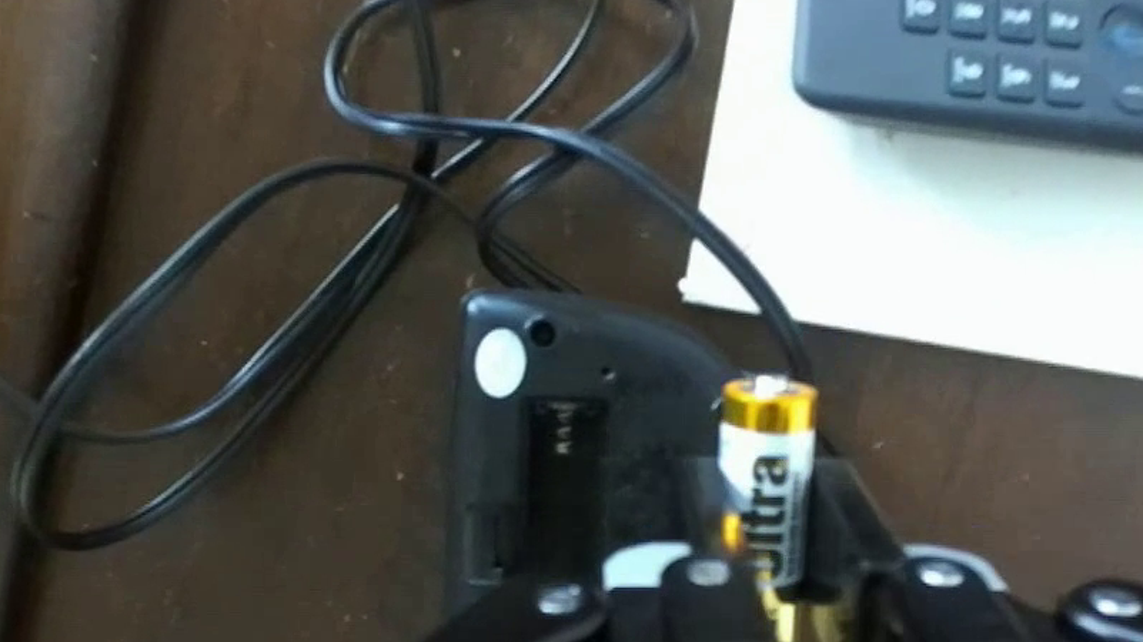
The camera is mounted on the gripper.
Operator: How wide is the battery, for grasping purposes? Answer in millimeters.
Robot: Close to 12 millimetres.
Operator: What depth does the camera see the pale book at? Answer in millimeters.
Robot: Roughly 236 millimetres from the viewpoint.
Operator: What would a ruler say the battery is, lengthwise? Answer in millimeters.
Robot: close to 28 millimetres
